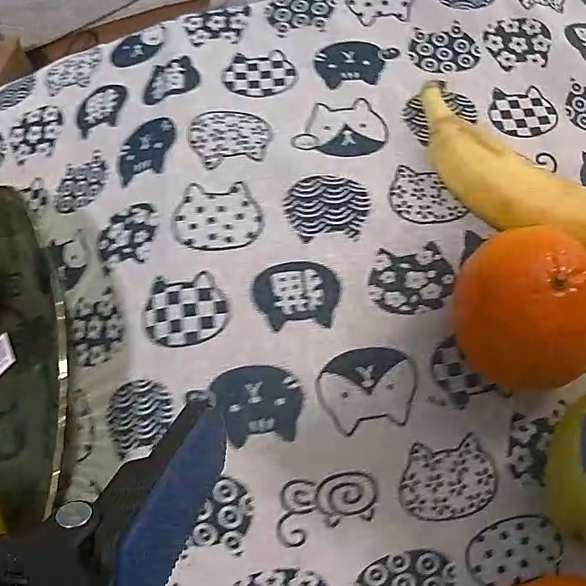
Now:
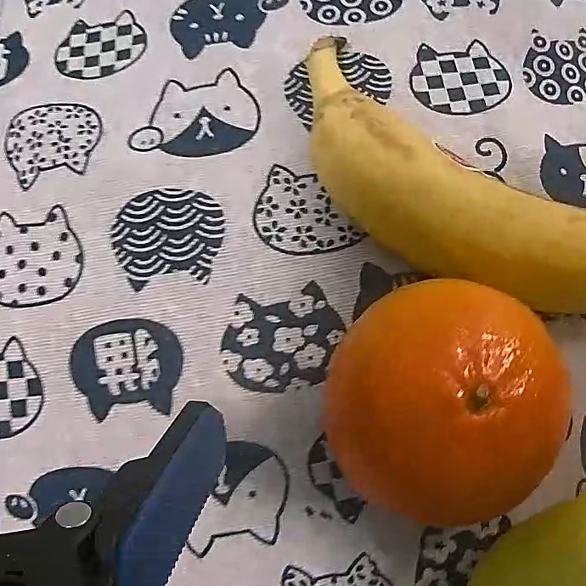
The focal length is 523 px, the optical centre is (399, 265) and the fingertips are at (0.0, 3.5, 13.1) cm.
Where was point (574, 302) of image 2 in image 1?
out of view
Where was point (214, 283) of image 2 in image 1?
[362, 240]
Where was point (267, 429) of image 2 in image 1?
[402, 339]
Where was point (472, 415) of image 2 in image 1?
[558, 295]
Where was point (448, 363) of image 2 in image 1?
[540, 266]
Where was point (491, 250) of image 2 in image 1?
[555, 216]
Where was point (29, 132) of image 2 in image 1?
[211, 129]
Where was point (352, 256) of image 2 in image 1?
[457, 226]
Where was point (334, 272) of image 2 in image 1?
[445, 236]
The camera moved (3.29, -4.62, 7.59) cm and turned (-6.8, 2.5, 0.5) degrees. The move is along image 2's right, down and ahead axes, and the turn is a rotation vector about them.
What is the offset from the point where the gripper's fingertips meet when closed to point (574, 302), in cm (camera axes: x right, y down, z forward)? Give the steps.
Same point in image 1: out of view, so can't triangulate
Estimated depth ≈ 16.2 cm
Right of the camera ≈ 5.6 cm
Down from the camera ≈ 1.2 cm
From the fingertips = (right, down, depth) - fingertips = (5.6, 1.2, 16.2) - (0.0, 3.5, 13.1) = (5.6, -2.3, 3.1) cm
Is that point where the fingertips would close? no
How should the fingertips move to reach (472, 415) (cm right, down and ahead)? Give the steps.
Same point in image 1: (558, 295)
Lens distortion: small
Without the rotation = (558, 295) rotated by (6.8, -2.5, -0.5) degrees = (533, 232)
Disparity in y = 232 - 415 = -183 px
Pixels from centre = 232 - 265 = -33 px
Depth = (focal length · move down - pixels from centre · move ahead) / disparity = (523 · (-4.62) - (-33) · 7.59) / (-183) = (-2416.26 - (-250.47)) / (-183) = -2165.79 / (-183) = 11.8 cm
Right of the camera = (x - centre x) · depth / focal length = (472 - 399) · 11.8 / 523 = 1.6 cm
Down from the camera = (y - centre y) · depth / focal length = (415 - 265) · 11.8 / 523 = 3.4 cm
From the fingertips = (right, down, depth) - fingertips = (1.6, 3.4, 11.8) - (0.0, 3.5, 13.1) = (1.6, -0.1, -1.3) cm
Is that point where the fingertips would close? yes
